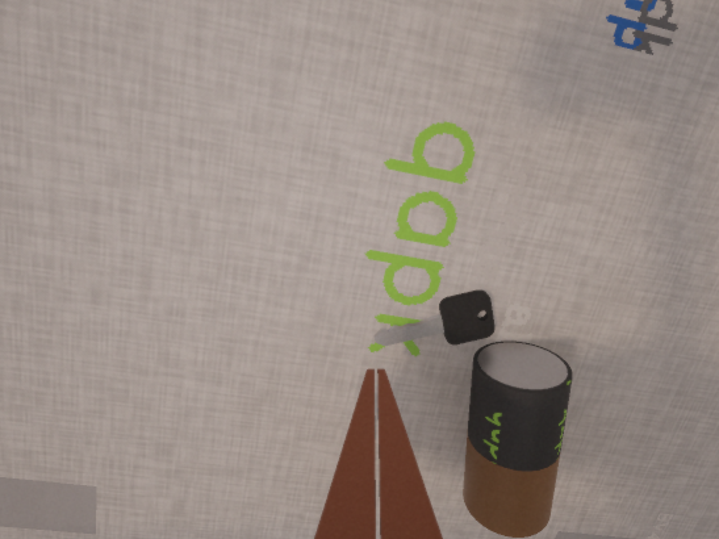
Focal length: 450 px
Quick one: depth of the battery at (x=514, y=435) in mm? 145 millimeters
Give me the direct distance from the key at (x=448, y=321) to the battery at (x=514, y=435). (Unit: mm) 43 millimeters
Report the point-to-point distance between point (x=546, y=296) and point (x=16, y=260). (Unit: mm) 184 millimeters
